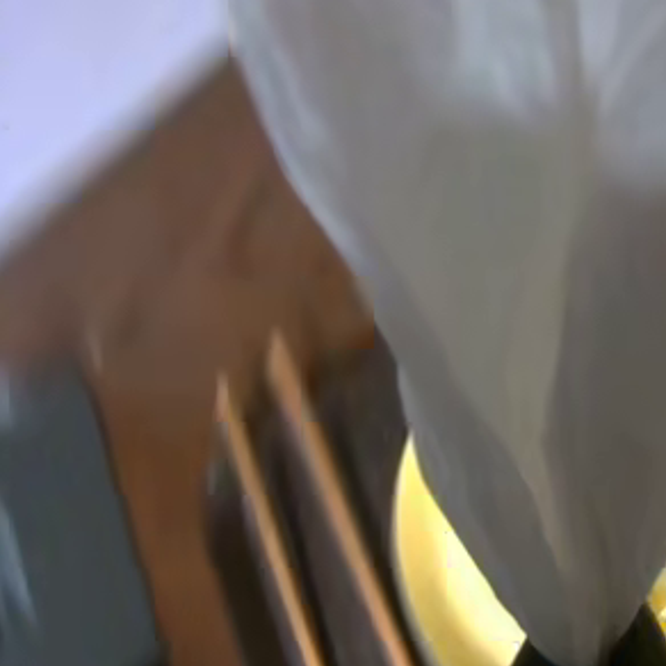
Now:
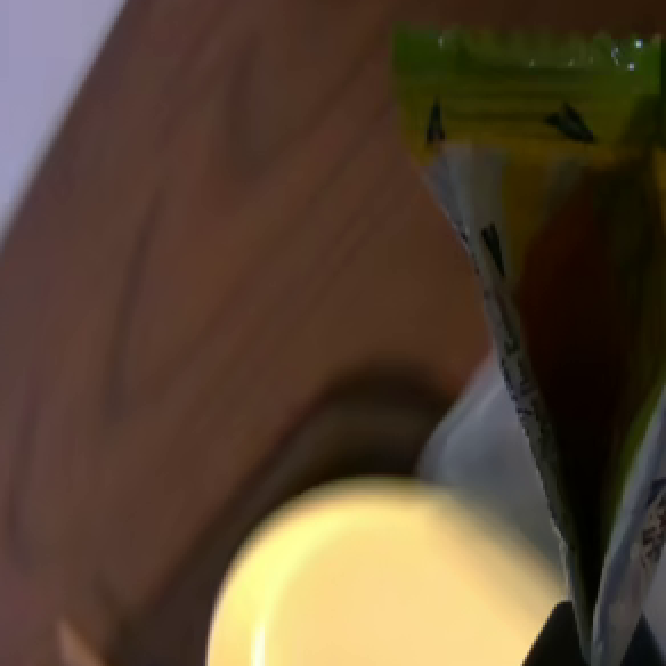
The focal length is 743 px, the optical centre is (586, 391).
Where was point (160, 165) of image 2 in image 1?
out of view
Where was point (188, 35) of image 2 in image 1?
out of view
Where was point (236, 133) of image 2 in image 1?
out of view
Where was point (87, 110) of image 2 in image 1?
out of view
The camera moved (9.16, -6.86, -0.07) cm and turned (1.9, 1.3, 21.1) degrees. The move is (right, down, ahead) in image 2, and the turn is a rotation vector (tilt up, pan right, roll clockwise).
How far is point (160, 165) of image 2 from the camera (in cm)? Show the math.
Match in image 1: out of view, so can't triangulate
Estimated depth ≈ 31.5 cm
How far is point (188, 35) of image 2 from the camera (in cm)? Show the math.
Match in image 1: out of view, so can't triangulate
Estimated depth ≈ 30.2 cm
